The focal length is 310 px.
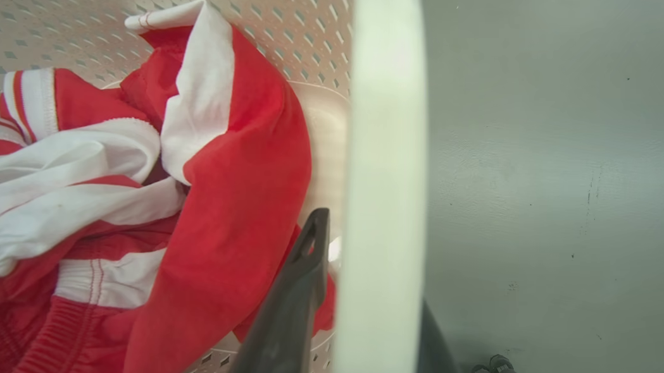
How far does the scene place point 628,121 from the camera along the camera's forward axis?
0.275 m

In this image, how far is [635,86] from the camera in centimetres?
28.1

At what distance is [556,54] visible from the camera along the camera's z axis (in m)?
0.306

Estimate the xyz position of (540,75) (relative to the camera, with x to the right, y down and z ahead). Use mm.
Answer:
(210, -113, 302)

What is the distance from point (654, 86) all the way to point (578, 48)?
0.269ft

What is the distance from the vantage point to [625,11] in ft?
0.958

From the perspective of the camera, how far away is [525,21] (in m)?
0.318

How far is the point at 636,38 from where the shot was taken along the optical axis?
287 mm

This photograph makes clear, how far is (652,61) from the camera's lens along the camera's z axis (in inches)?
11.06

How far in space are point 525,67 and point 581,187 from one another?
13.2cm

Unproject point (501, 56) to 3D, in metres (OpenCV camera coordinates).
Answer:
(0.174, -0.135, 0.314)

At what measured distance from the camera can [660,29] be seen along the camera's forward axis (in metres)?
0.281

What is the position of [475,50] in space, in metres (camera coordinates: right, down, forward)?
(0.148, -0.142, 0.318)

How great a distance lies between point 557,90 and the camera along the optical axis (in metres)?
0.295

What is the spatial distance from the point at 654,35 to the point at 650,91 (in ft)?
0.195
